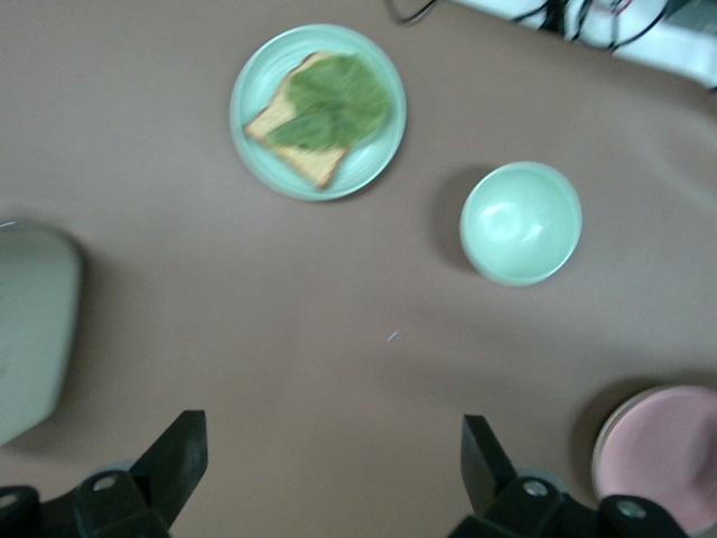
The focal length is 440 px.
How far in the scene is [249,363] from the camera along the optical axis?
54.8 cm

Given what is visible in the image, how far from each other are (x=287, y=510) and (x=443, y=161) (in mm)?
490

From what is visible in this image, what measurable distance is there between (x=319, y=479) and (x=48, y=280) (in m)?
0.40

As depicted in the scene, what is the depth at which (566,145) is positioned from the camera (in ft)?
1.76

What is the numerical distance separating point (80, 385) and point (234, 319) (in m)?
0.21

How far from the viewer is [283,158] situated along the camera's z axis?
511 millimetres

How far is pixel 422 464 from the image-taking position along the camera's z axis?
563 millimetres

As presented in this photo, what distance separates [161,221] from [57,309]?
0.15 m

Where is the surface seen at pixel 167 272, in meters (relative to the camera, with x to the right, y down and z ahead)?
(-0.242, -0.001, 0.538)

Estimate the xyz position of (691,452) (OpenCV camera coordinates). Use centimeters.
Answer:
(41.8, 22.6, 54.6)

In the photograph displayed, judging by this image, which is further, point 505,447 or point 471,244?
point 505,447

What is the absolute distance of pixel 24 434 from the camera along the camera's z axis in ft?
1.80

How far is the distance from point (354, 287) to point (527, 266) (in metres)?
0.21

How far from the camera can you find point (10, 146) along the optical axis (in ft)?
1.71

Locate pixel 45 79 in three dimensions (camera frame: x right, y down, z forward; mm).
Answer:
(-380, -233, 516)

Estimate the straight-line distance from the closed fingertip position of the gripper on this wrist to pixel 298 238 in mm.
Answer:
394

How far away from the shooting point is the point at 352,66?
19.73 inches

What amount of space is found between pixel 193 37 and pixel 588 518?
0.59 metres

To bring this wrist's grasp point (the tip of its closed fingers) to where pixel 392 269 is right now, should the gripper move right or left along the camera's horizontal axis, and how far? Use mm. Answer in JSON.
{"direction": "right", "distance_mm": 49}

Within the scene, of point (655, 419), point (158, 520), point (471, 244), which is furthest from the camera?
point (655, 419)

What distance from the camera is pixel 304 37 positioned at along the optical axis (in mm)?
507

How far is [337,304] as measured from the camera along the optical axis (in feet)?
1.79

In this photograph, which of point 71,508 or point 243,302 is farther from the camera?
point 243,302

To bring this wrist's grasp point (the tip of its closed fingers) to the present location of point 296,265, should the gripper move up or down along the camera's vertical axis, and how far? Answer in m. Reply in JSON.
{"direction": "up", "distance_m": 0.073}

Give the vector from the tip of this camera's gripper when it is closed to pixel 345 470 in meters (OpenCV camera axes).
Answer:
(-0.011, 0.193, 0.397)

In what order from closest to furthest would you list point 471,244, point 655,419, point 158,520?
1. point 158,520
2. point 471,244
3. point 655,419
